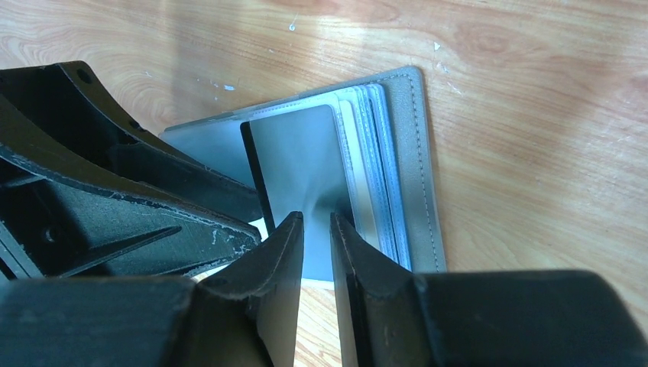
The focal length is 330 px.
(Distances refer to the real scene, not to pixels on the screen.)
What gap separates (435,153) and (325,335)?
0.129 m

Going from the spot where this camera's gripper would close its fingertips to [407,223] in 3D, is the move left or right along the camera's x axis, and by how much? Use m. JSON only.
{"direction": "right", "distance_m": 0.044}

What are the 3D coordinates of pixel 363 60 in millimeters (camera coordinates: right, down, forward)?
(18, -52, 139)

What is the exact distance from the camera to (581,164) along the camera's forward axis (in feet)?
0.355

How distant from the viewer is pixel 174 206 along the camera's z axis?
5.26 inches

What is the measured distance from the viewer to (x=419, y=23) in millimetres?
124

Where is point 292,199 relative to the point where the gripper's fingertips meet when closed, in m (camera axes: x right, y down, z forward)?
(-0.008, -0.009, 0.010)

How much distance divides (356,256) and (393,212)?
0.055 meters

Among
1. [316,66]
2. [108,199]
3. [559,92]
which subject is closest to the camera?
[559,92]

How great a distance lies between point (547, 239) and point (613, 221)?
0.020 metres

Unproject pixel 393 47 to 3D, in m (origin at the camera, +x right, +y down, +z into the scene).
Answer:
(0.029, -0.054, 0.131)

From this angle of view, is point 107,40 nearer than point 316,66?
No

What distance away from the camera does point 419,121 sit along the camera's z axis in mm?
130

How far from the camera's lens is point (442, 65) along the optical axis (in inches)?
4.86

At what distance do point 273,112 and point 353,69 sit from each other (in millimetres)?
40

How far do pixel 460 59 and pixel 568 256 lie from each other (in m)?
0.082

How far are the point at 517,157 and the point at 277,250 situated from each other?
91 millimetres

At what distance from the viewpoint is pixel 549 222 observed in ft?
0.386

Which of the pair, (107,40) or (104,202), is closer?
(104,202)

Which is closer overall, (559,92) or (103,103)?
(559,92)

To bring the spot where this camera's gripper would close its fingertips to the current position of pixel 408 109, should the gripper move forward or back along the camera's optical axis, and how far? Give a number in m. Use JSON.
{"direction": "back", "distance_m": 0.019}

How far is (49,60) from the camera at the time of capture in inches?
11.82

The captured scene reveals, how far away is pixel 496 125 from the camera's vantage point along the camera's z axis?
11.9cm

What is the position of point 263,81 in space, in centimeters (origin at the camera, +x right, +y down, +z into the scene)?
(-3.0, -5.2, 17.2)

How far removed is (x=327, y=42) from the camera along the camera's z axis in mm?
146

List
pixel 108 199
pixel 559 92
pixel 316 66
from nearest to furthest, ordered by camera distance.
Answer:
pixel 559 92, pixel 108 199, pixel 316 66

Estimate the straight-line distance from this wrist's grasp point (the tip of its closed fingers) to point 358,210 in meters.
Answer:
0.023
